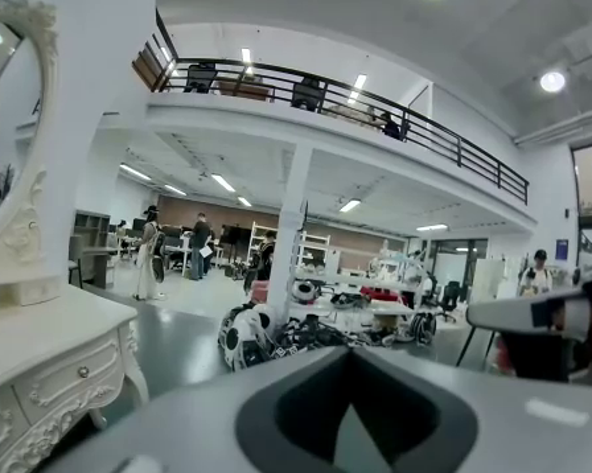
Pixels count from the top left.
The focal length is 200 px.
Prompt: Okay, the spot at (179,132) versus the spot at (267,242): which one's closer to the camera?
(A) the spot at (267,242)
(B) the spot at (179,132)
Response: (B) the spot at (179,132)

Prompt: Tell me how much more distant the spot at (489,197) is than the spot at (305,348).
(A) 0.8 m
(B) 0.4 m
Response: (A) 0.8 m

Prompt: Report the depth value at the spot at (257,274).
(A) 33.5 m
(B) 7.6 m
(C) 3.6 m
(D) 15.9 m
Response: (C) 3.6 m

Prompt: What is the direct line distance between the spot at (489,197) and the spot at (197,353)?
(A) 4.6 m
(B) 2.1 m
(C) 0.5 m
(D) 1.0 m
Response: (A) 4.6 m

